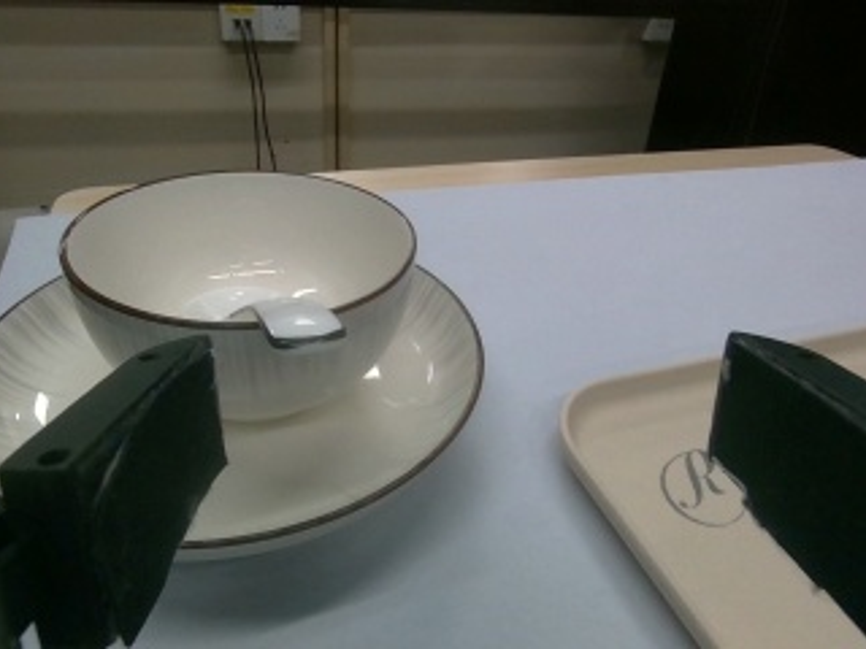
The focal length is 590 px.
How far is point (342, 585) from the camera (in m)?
0.173
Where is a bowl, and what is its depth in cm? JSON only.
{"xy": [255, 258], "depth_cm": 24.5}
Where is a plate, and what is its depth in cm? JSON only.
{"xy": [317, 463], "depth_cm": 20.5}
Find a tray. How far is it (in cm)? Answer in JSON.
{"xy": [745, 601], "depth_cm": 17.5}
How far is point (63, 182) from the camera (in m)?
1.273
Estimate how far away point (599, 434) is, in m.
0.229
